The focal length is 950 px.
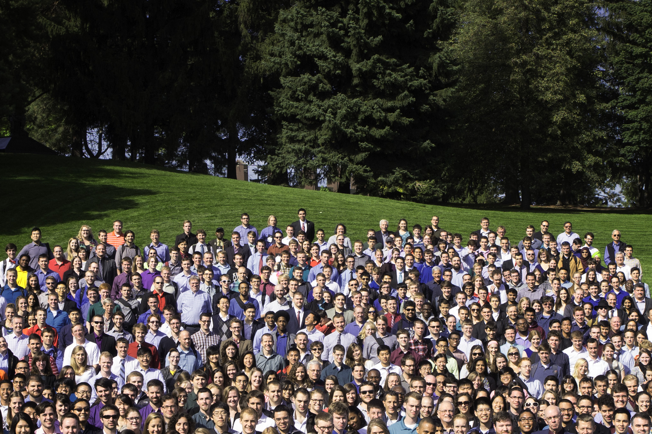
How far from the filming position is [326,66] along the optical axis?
37.2m

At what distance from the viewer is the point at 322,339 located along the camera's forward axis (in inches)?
536

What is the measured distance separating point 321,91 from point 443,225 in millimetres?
11301

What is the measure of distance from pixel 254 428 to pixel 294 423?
59 cm

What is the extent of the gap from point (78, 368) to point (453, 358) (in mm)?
4905

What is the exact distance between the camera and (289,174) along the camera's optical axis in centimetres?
4461

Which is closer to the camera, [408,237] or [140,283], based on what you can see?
[140,283]

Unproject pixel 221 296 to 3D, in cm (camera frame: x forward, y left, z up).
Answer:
(1439, 159, -122)

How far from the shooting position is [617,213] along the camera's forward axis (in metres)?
37.9

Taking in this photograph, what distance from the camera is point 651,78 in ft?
129

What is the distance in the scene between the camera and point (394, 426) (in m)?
9.88

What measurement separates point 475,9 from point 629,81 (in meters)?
8.08

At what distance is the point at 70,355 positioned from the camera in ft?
39.4

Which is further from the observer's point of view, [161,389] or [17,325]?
[17,325]

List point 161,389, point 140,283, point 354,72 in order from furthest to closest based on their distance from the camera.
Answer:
point 354,72 > point 140,283 > point 161,389

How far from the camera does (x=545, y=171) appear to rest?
4523 centimetres

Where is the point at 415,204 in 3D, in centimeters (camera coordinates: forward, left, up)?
(3505, -330, 45)

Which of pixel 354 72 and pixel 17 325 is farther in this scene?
pixel 354 72

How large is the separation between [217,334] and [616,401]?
5.93 metres

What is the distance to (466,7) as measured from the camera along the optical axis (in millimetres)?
45366

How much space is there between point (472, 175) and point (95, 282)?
32.7 meters

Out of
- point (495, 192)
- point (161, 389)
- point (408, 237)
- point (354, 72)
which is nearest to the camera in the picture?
point (161, 389)

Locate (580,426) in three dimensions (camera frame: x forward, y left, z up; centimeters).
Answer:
(917, -248, -204)
